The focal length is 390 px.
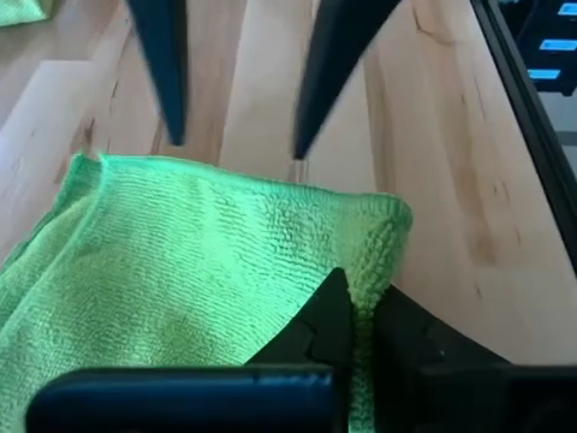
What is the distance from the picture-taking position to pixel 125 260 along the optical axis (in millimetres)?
189

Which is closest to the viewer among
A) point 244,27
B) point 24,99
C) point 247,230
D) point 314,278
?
point 314,278

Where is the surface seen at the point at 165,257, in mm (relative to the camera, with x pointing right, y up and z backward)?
(-58, -20, -189)

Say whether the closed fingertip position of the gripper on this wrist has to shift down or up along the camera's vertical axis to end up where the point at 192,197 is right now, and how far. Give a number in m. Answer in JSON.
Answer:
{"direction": "up", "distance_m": 0.029}

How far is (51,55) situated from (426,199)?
27.1 centimetres

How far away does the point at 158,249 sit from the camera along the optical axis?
192 mm

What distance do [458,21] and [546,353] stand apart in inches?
10.05

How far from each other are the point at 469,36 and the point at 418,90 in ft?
0.259

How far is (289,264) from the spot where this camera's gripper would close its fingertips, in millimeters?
63

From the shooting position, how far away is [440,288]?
0.584ft

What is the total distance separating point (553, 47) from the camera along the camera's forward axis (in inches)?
17.57

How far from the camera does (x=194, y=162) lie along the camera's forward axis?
8.41 inches

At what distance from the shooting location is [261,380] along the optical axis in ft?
0.113

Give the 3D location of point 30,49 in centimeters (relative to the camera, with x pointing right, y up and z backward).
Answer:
(-18.0, 11.7, -28.8)

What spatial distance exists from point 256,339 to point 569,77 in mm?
550

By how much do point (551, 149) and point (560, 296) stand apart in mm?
96

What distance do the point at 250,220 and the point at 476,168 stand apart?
0.436 feet

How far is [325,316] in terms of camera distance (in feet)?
0.243

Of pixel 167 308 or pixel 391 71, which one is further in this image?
pixel 391 71

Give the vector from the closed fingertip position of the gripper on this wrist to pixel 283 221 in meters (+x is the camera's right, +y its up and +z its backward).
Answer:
(-0.022, 0.017, -0.069)

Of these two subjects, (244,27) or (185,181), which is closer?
(185,181)

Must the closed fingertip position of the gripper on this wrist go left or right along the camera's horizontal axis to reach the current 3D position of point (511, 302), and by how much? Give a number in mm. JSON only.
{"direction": "right", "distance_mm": 84}

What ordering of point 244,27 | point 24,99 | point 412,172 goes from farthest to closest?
point 244,27 > point 24,99 > point 412,172

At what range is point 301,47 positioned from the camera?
28.1cm

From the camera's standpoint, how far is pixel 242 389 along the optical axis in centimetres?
3.5

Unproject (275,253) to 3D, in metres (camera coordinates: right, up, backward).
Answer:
(-0.005, -0.016, -0.173)
